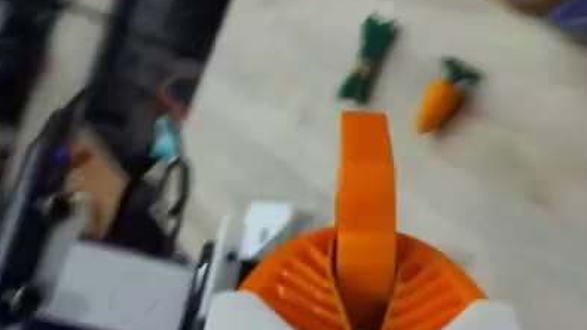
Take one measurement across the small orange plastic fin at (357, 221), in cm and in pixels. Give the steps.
True size ≈ 1.9 cm
Edges: (336, 221), (396, 221)
Size in pixels = 396 - 336 = 60 px
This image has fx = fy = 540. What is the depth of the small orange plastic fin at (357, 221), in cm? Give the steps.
Depth = focal length * true size / size in pixels = 540 * 1.9 / 60 = 17.1 cm
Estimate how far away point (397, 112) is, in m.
0.561
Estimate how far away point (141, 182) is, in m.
1.467
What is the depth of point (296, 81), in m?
0.716
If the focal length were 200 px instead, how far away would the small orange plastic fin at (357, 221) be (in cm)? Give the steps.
Depth = focal length * true size / size in pixels = 200 * 1.9 / 60 = 6.3 cm
